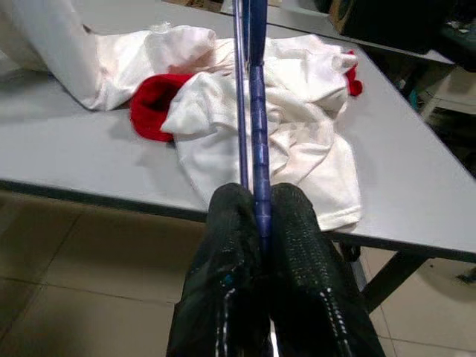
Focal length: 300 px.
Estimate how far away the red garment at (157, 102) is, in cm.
32.3
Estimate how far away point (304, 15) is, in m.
1.008
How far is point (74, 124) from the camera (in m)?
0.326
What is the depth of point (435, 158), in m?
0.438
